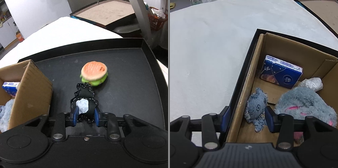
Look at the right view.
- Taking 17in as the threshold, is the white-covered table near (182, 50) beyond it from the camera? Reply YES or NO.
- NO
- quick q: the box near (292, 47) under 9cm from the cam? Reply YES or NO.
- NO
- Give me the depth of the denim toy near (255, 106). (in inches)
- 7.2in
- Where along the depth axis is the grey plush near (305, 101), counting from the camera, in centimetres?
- 17.3cm
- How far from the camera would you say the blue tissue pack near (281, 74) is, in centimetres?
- 22.1cm
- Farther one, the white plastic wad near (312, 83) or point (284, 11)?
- point (284, 11)
